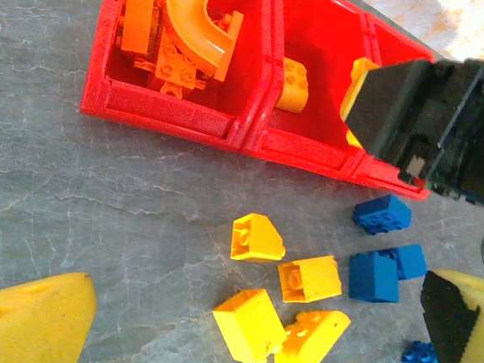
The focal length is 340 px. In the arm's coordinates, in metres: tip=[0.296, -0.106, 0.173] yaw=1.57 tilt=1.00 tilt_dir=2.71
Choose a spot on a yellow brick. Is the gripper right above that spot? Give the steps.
Yellow brick: at (256, 242)
Going straight down, the gripper lands at: (124, 302)
Error right in the picture ≈ 0.083 m
Error up in the picture ≈ 0.043 m
Picture right, in the arm's axes = (cos(yaw), sin(yaw)) = (cos(1.57), sin(1.57)) = (0.001, 1.000)
Picture up, in the arm's axes = (-sin(yaw), cos(yaw)) = (-1.000, 0.001)
Move = error right * picture right + error up * picture up = 0.083 * (0.001, 1.000) + 0.043 * (-1.000, 0.001) = (-0.043, 0.083) m
Target = tip + move = (0.296, -0.106) + (-0.043, 0.083) = (0.253, -0.023) m
Distance to move = sqrt((-0.043)^2 + 0.083^2) = 0.093 m
Lined up (within 0.02 m)? 0.093 >= 0.02, so no
